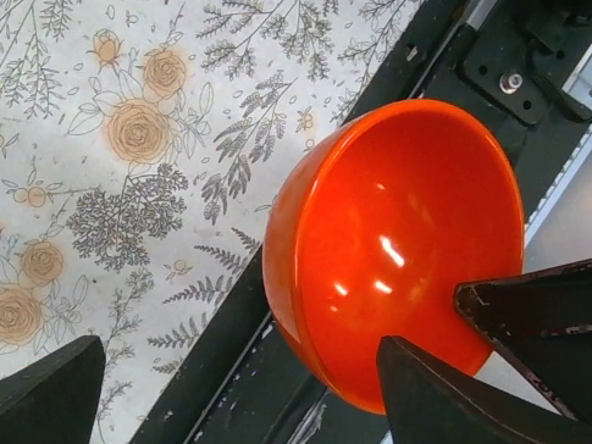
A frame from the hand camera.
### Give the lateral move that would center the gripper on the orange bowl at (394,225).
64 mm to the right

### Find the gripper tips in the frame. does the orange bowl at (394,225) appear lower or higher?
higher

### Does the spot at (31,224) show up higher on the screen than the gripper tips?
yes

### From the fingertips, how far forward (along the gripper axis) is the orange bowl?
80 mm

